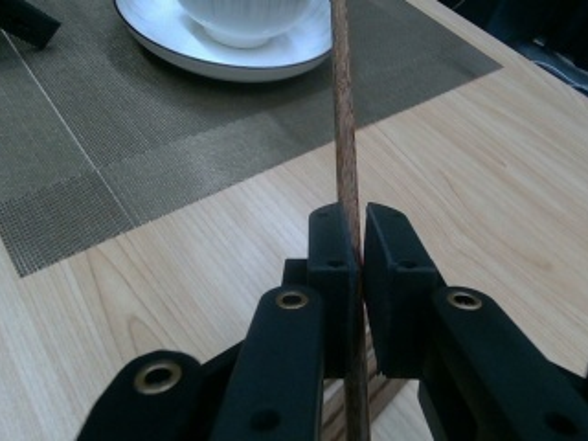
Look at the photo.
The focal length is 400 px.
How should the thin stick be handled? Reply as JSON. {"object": "thin stick", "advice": "Grip it gently but firmly and avoid bending it."}
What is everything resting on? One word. Table
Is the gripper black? Yes, the gripper is black.
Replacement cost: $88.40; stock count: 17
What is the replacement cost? The replacement cost is $88.40.
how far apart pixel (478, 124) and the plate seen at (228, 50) 22.0 centimeters
